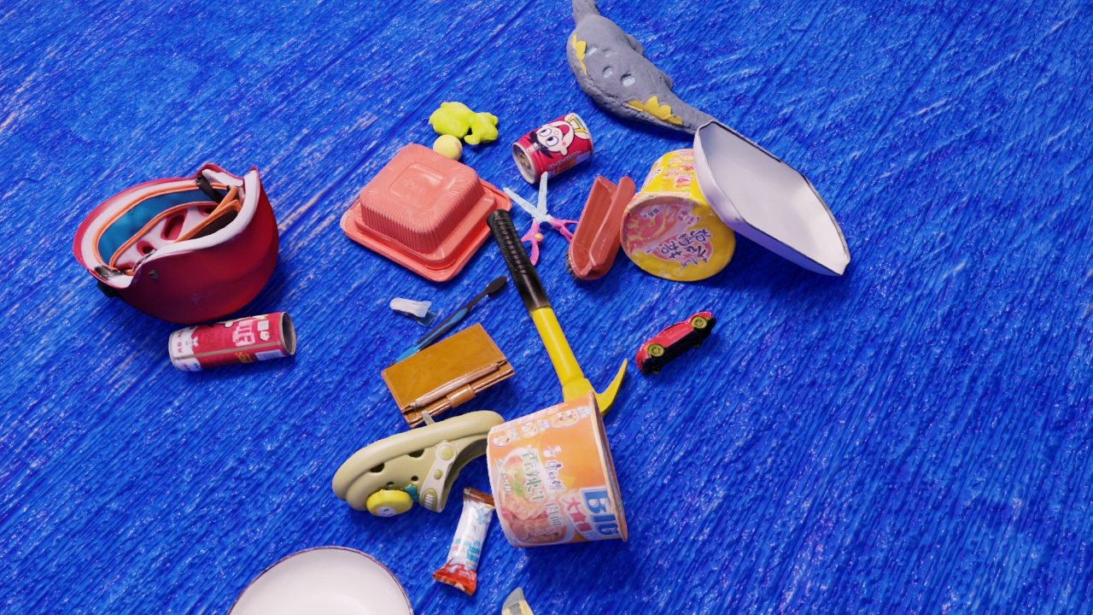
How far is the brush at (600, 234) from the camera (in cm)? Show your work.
Edges: (623, 176), (586, 280)
True size across the line of sight ≈ 13.6 cm
Size in the image = √((623 − 586)² + (280 − 176)²) = 110 px
Focal length ≈ 780 px
Distance from the camera = focal length × true size / size in the image = 780 × 13.6 / 110 = 96.4 cm
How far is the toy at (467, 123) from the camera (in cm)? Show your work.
Edges: (433, 113), (498, 134)
True size across the line of sight ≈ 9.7 cm
Size in the image = √((498 − 433)² + (134 − 113)²) = 68 px
Distance from the camera = focal length × true size / size in the image = 780 × 9.7 / 68 = 111.3 cm
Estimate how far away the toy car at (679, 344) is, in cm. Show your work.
Edges: (637, 366), (714, 317)
True size across the line of sight ≈ 10.5 cm
Size in the image = √((714 − 637)² + (366 − 317)²) = 91 px
Distance from the camera = focal length × true size / size in the image = 780 × 10.5 / 91 = 90.0 cm
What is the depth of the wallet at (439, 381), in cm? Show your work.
Edges: (394, 401), (499, 348)
True size across the line of sight ≈ 13.2 cm
Size in the image = √((499 − 394)² + (401 − 348)²) = 118 px
Distance from the camera = focal length × true size / size in the image = 780 × 13.2 / 118 = 87.3 cm
